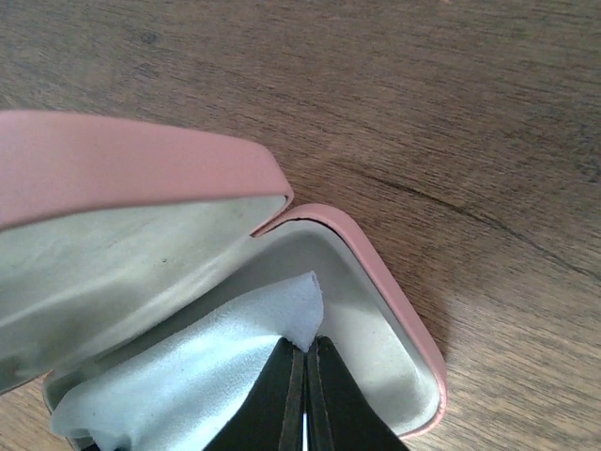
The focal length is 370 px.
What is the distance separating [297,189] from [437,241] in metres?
0.042

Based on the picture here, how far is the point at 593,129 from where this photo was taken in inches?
3.13

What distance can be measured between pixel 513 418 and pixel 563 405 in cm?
1.3

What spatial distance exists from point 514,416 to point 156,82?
146mm

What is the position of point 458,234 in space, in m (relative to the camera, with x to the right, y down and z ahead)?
(0.042, 0.002, 0.095)

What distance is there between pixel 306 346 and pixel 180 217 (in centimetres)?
4.6

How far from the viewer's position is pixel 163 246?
0.100 m

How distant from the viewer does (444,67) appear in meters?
0.087

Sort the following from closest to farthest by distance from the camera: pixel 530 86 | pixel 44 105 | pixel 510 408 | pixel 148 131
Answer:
pixel 148 131 < pixel 530 86 < pixel 510 408 < pixel 44 105

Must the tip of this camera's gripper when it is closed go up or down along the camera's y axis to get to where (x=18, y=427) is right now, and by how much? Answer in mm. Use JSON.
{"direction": "down", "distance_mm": 80}

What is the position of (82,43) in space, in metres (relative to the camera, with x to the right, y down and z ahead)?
(-0.073, -0.061, 0.122)

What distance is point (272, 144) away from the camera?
0.107 metres

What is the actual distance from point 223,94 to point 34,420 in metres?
0.210

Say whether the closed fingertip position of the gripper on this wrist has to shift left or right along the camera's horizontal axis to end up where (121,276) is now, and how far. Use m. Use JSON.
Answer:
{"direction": "left", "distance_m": 0.054}

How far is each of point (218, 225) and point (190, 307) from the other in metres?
0.042

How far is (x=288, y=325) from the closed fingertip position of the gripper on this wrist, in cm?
0.9

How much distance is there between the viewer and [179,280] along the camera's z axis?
11.0 cm

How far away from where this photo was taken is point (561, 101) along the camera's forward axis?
0.080 m

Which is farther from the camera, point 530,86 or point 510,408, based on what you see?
point 510,408

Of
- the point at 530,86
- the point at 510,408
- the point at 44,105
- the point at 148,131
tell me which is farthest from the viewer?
the point at 44,105

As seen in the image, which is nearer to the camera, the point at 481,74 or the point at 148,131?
the point at 148,131

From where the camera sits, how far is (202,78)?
110mm

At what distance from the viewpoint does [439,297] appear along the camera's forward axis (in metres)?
0.101

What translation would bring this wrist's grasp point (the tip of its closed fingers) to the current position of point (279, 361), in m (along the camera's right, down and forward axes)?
(-0.006, -0.006, -0.018)

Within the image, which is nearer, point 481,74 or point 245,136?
point 481,74

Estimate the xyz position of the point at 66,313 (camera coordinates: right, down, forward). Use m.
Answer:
(-0.074, 0.028, 0.116)

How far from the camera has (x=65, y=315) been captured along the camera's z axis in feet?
0.383
